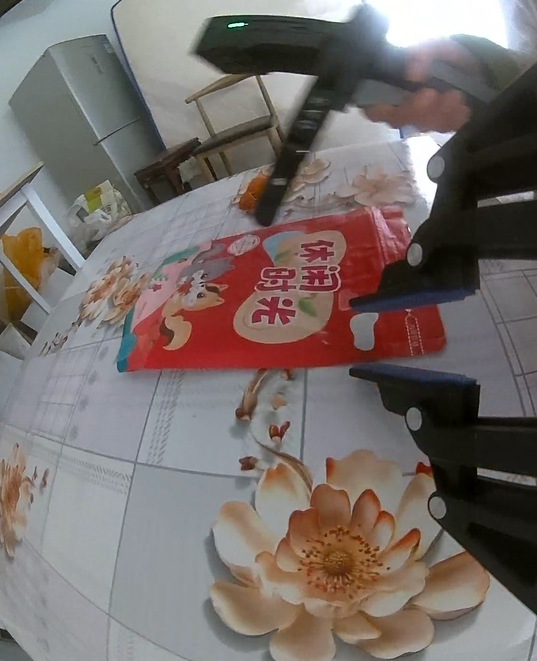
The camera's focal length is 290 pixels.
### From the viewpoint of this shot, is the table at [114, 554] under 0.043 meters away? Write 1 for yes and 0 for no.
0

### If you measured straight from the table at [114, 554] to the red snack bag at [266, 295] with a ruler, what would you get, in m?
0.174

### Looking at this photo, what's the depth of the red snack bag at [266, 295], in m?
0.168

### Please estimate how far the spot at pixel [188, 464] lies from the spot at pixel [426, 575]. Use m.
0.114

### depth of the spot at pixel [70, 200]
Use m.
1.578

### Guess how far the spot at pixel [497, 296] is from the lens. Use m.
0.116

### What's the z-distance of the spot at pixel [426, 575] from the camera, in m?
0.061

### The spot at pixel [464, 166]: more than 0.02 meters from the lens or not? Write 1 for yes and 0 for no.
1

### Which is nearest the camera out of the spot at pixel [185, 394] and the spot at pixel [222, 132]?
spot at pixel [185, 394]

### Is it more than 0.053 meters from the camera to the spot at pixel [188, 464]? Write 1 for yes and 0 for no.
1

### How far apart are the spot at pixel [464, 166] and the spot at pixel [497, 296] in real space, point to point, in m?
0.099

